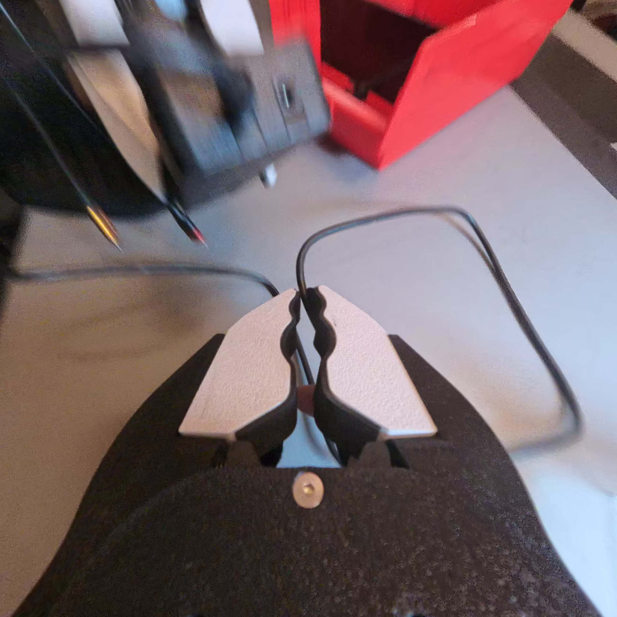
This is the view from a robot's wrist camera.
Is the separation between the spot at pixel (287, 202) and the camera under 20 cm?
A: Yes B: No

B: No

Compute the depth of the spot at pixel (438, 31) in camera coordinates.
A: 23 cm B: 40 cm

A: 23 cm

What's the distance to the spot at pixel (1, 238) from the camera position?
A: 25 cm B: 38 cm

A: 25 cm

